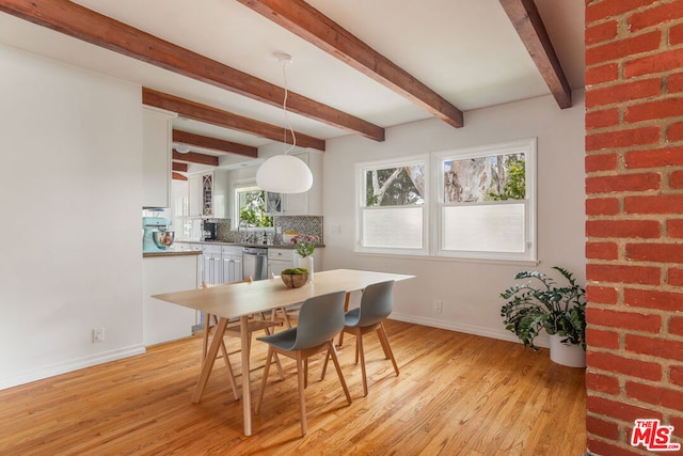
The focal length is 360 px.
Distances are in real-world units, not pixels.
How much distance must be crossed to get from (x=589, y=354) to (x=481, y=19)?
2.06 meters

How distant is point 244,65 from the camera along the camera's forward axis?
2.80 metres

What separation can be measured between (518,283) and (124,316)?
12.4 ft

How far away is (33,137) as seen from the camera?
2684 millimetres

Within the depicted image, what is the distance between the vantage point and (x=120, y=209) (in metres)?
3.16

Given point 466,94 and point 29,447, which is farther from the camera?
point 466,94

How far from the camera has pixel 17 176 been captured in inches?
103

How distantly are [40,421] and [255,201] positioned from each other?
4.82 metres

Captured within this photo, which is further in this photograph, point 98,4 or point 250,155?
point 250,155

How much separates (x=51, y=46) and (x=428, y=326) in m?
4.26

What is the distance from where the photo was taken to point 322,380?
2.73m

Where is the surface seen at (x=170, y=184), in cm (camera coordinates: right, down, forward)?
(-176, -45, 367)

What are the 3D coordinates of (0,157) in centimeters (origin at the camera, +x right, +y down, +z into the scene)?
(-243, -50, 255)

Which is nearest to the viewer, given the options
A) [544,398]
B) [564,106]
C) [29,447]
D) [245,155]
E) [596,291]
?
[596,291]

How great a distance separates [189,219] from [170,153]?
4.64 m

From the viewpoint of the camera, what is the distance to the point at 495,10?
6.93 ft

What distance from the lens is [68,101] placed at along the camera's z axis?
2838 mm

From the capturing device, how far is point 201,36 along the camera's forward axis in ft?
7.77

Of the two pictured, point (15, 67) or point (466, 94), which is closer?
point (15, 67)

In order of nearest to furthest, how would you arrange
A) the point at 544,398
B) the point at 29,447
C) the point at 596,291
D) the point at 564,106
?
1. the point at 596,291
2. the point at 29,447
3. the point at 544,398
4. the point at 564,106

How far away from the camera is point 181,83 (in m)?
3.20

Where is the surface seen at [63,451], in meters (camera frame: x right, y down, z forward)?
(-1.46, 1.17, 1.88)

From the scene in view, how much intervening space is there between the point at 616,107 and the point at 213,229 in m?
7.12
